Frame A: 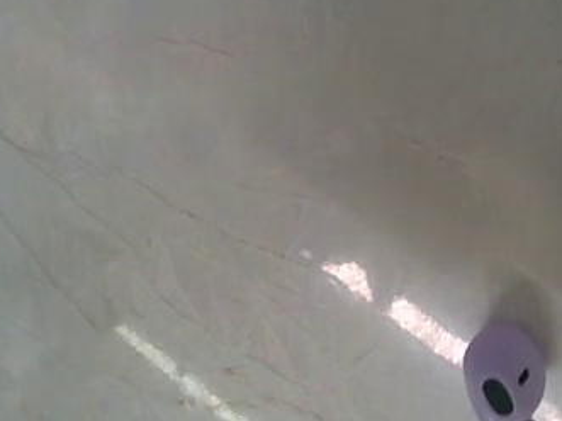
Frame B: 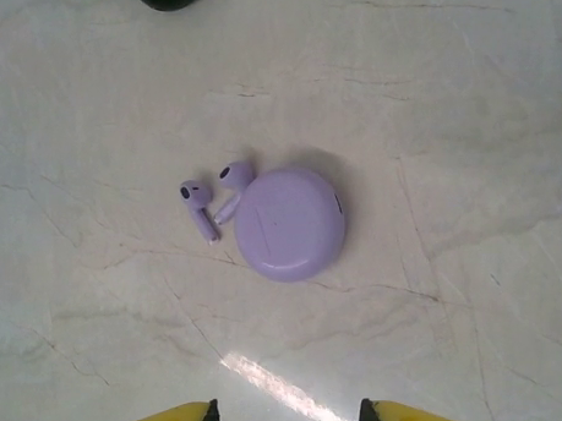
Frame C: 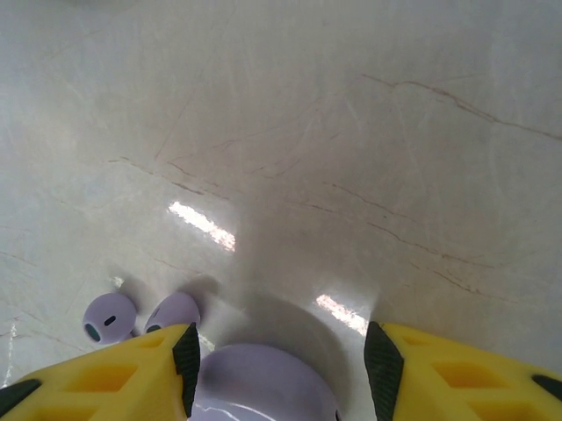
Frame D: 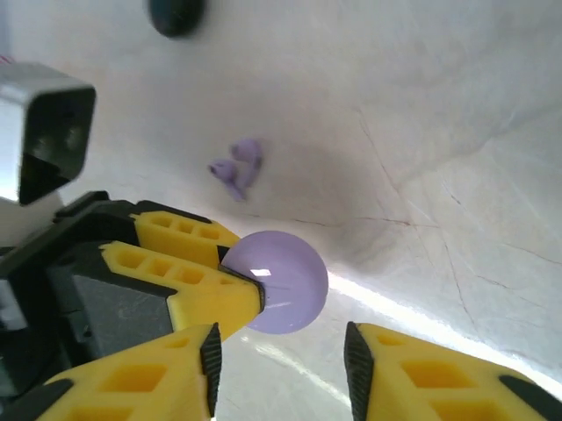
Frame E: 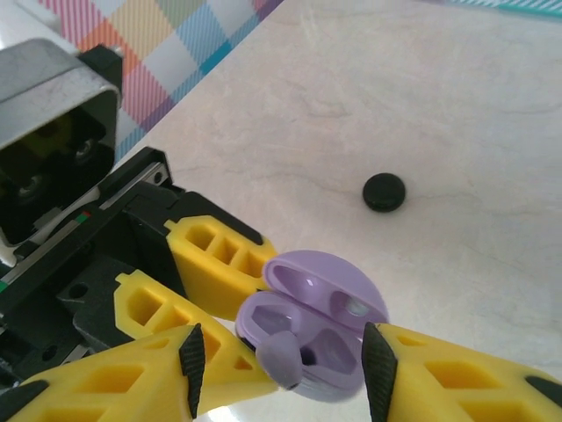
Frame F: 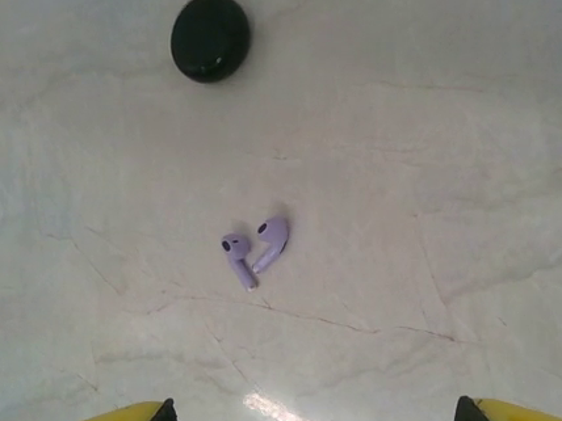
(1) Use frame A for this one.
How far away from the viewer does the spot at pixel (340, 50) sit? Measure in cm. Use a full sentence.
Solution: The spot at pixel (340, 50) sits 11.5 centimeters from the camera.
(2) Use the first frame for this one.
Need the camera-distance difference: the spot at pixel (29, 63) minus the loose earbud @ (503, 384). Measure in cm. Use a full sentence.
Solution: From the camera, the spot at pixel (29, 63) is more distant than the loose earbud @ (503, 384) by 5.5 centimeters.
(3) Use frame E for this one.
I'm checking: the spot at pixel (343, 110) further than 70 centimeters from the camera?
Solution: No.
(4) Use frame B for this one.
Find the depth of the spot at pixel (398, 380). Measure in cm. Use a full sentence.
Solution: From the look of it, the spot at pixel (398, 380) is 19.2 centimeters from the camera.
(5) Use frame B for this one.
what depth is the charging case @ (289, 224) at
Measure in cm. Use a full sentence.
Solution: Seen from the camera, the charging case @ (289, 224) lies at a depth of 19.7 centimeters.
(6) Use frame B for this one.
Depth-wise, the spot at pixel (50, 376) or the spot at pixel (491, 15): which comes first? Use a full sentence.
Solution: Of the spot at pixel (50, 376) and the spot at pixel (491, 15), the lower depth value goes to the spot at pixel (491, 15).
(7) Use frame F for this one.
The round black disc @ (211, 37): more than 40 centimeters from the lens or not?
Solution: No.
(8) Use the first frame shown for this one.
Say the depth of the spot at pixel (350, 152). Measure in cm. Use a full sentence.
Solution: Along the camera's viewing axis, the spot at pixel (350, 152) is 12.0 centimeters out.
